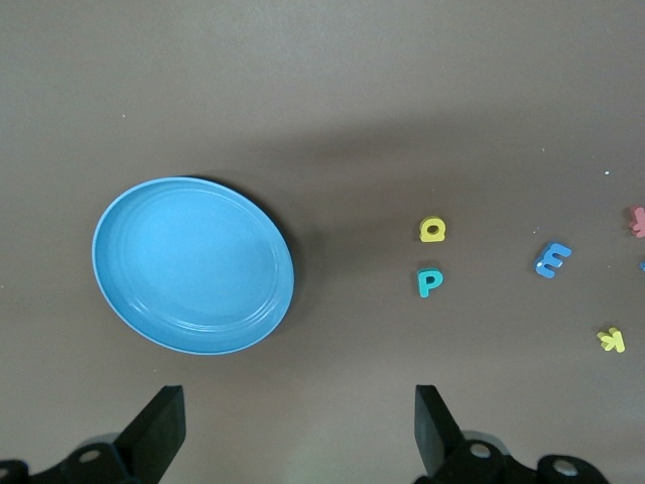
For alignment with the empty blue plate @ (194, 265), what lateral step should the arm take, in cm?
I'd say 13 centimeters to the left.
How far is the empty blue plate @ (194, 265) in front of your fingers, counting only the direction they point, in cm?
24 centimeters along the approach axis.
